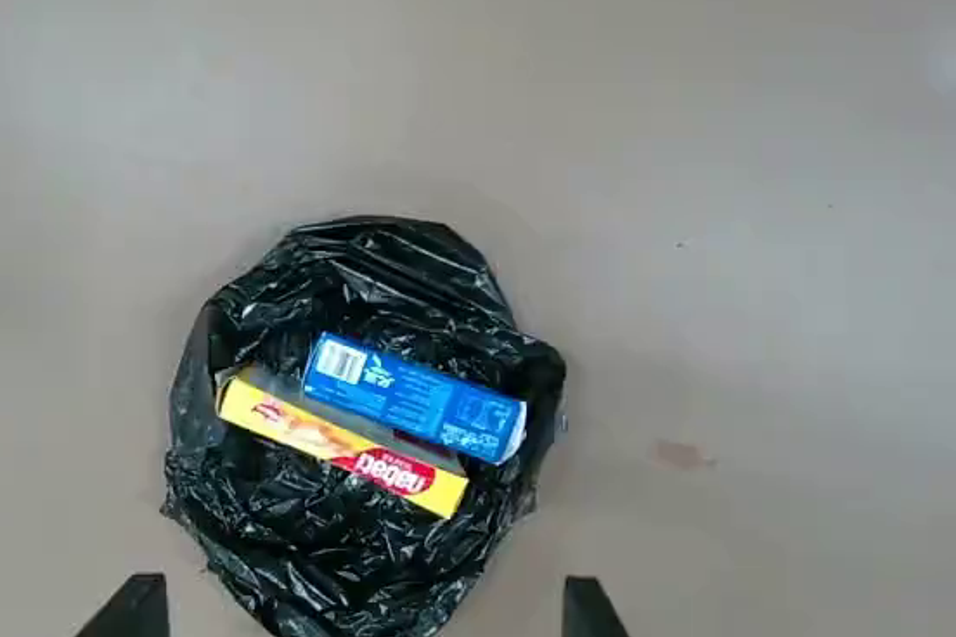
Estimate depth: the black bag at (338,563). Use m.
about 0.627 m
Estimate depth: the blue pack at (461,416). Use m.
about 0.553 m
Estimate depth: the yellow-orange pack at (257,402). Use m.
about 0.508 m
Find the true width of the blue pack at (461,416). Use m.
about 0.054 m
I need the width of the black bag at (338,563). Use m.
about 0.336 m
Please, the length of the blue pack at (461,416)? Use m.
about 0.187 m
